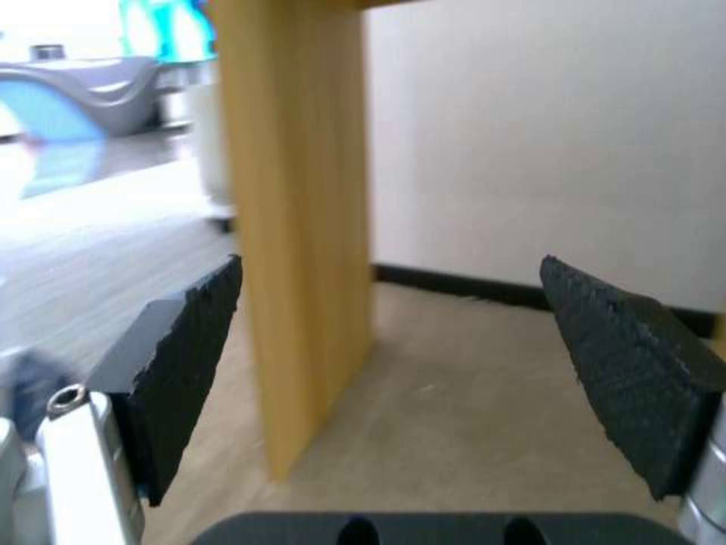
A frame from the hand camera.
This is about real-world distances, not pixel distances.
- How far do you reckon pixel (699, 296) is from pixel (288, 405)?
- Around 88.0 cm.
- Tell me by how much pixel (699, 296) is farther from the camera than pixel (630, 359).
- Around 70.9 cm.
- Pixel (271, 237): more than 100 cm from the lens or not?
- No.
